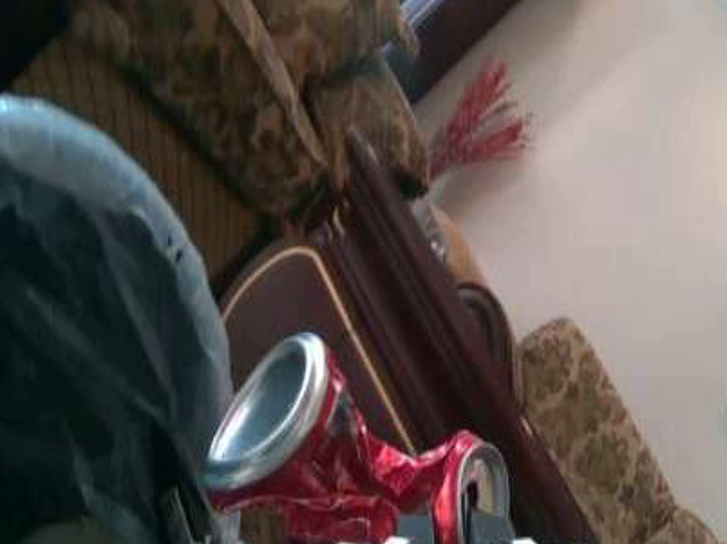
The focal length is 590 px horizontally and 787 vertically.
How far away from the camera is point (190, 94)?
3.205 feet

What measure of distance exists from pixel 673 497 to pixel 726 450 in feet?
0.853

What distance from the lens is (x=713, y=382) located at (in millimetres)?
2290

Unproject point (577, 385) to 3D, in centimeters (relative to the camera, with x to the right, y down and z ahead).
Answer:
(83.1, 33.0, 218.5)

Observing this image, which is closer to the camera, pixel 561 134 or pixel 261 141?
pixel 261 141

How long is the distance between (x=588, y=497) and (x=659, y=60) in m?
1.615

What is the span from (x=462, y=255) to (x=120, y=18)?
158.6cm

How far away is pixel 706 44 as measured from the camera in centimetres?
263.8

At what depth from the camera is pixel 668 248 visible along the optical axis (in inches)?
97.01

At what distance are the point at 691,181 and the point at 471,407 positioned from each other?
240.7 cm

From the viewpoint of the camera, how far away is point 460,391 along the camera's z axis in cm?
56.4

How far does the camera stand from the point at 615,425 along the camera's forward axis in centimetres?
212.1

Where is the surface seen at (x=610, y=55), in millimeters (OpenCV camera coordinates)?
(1176, -770, 2757)

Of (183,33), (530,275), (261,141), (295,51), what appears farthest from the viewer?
(530,275)

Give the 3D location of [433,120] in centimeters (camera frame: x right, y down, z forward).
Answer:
(34.2, -53.8, 285.1)

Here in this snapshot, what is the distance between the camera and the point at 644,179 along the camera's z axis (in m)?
2.566

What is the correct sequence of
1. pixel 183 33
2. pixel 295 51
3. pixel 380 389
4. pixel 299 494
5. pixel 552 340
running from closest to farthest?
pixel 299 494 < pixel 380 389 < pixel 183 33 < pixel 295 51 < pixel 552 340

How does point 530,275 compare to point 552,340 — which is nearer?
point 552,340

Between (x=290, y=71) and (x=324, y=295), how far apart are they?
77.1 cm

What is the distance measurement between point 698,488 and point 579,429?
23.09 inches

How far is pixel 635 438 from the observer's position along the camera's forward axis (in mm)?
2097

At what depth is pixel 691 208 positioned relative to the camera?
2480 mm
